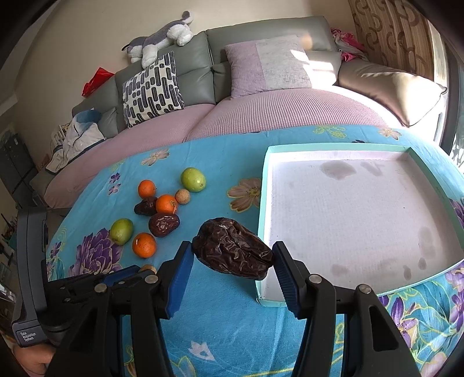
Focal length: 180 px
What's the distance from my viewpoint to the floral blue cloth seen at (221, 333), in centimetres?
About 13.4 centimetres
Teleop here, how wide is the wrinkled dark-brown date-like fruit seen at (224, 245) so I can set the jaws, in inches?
About 1.3 inches
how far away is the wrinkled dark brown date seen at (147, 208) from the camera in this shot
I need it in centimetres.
About 27.3 centimetres
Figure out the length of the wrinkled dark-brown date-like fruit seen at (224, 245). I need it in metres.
About 0.053 metres
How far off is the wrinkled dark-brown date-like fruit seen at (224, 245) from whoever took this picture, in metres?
About 0.107 metres
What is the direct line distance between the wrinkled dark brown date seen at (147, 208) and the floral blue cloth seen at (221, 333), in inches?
About 8.7 inches
